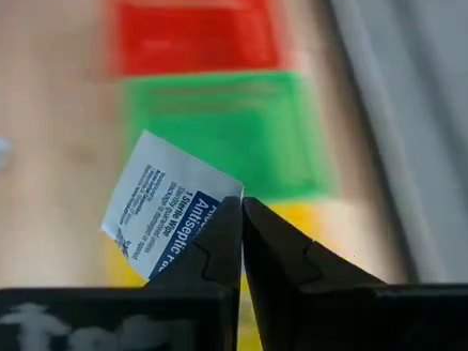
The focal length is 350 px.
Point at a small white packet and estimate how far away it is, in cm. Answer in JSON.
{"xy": [170, 192], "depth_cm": 11.6}
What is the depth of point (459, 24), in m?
0.46
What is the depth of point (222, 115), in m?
0.34
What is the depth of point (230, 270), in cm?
6.3
